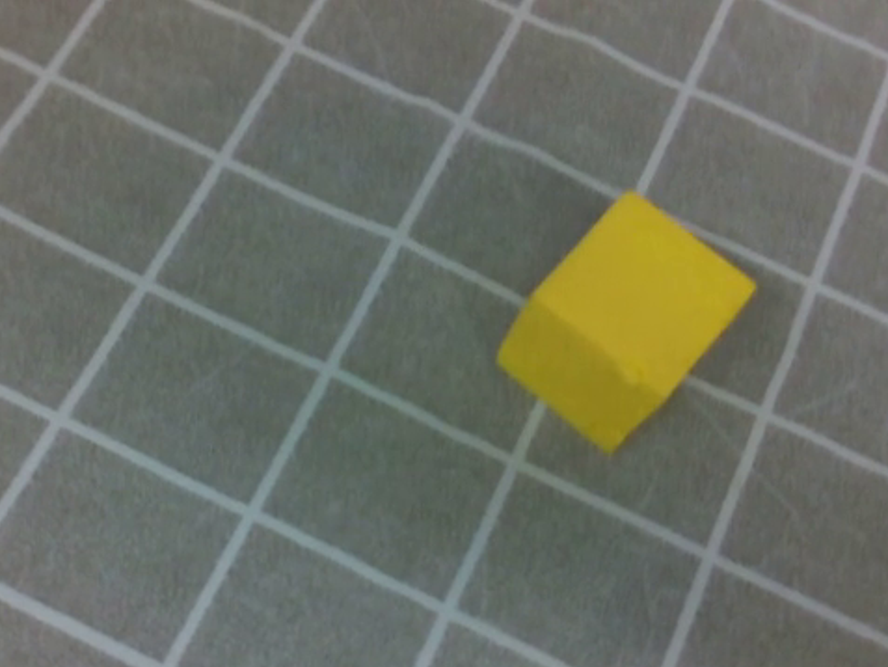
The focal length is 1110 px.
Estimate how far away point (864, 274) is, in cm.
28.6
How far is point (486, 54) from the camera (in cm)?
29.7
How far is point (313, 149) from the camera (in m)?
0.28
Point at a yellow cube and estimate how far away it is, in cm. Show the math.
Location: (622, 319)
Edges: (550, 407), (692, 234)
Span in pixels = sqrt((692 - 550)^2 + (407 - 234)^2) = 224 px
True span ≈ 4.9 cm
Depth = focal length * true span / span in pixels = 1110 * 4.9 / 224 = 24.3 cm
